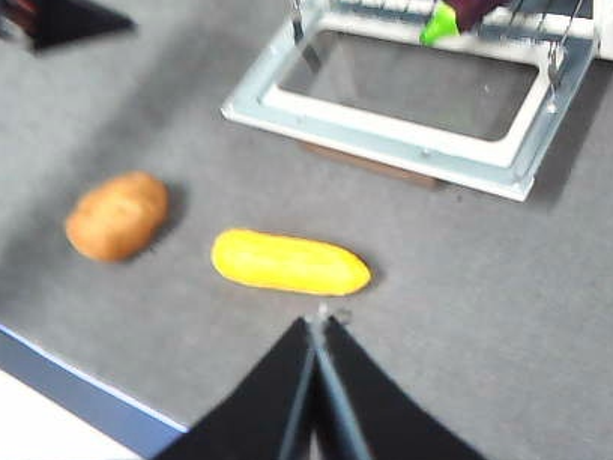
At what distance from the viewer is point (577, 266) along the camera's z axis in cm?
49.4

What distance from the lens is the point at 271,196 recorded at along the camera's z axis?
0.616 meters

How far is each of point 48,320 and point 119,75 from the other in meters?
0.296

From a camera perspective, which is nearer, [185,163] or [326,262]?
[326,262]

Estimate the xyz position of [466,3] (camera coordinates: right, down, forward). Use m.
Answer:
(0.122, -0.172, 0.508)

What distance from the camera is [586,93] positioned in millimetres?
565

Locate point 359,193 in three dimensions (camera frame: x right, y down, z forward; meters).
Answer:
(0.047, -0.032, 0.588)

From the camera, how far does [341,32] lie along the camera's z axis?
2.239 ft

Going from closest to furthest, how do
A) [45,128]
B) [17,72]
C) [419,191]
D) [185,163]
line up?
[419,191] < [185,163] < [45,128] < [17,72]

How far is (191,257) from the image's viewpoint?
607mm

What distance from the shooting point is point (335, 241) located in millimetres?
570

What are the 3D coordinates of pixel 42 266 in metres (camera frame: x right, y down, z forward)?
(-0.252, 0.035, 0.656)

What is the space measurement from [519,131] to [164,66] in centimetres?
41.2

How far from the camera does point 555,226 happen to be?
0.515 metres

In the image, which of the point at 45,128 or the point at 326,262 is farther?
the point at 45,128

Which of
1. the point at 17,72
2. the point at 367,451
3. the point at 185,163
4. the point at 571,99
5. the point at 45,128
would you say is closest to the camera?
the point at 367,451

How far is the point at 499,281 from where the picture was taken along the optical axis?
0.507 metres

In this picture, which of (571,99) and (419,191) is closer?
(571,99)

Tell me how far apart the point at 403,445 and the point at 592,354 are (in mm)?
421

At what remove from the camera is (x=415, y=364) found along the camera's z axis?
0.496 metres

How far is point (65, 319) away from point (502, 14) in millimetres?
466

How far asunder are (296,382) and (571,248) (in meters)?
0.447

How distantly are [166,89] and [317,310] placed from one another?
1.083ft
